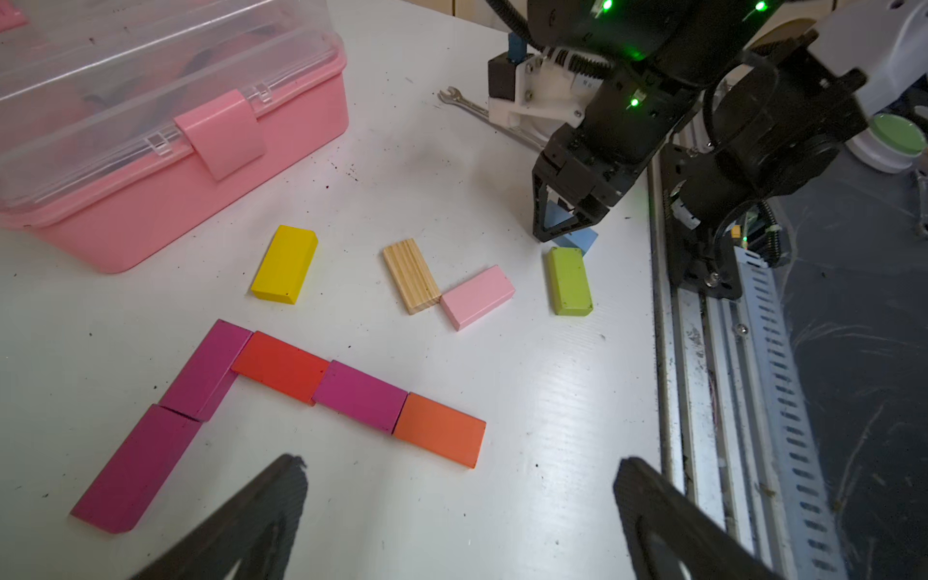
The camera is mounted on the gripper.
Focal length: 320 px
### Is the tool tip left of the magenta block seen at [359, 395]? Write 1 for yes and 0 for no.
0

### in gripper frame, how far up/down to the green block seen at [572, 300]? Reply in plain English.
For the arm to point straight at the green block seen at [572, 300], its up/down shift in the end effector's frame is 4.8 centimeters down.

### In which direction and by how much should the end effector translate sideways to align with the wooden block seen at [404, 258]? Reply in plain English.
Should be 5.0 centimeters left.

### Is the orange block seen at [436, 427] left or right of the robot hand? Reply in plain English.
Left.

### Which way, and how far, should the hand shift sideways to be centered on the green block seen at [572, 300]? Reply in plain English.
It's 9.5 centimeters right.

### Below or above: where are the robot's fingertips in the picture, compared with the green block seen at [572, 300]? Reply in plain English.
The robot's fingertips appear below the green block seen at [572, 300] in the picture.

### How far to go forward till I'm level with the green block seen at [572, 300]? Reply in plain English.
Still 18.4 centimeters.

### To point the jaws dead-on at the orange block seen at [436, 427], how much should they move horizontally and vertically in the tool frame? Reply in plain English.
To center the orange block seen at [436, 427] on the tool axis, the gripper moves 1.8 centimeters left and 9.4 centimeters down.

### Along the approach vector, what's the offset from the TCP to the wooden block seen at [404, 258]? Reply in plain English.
19.5 centimeters in the pointing direction.

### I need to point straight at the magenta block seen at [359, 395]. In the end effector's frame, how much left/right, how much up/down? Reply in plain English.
The gripper should go 7.2 centimeters left and 7.7 centimeters down.

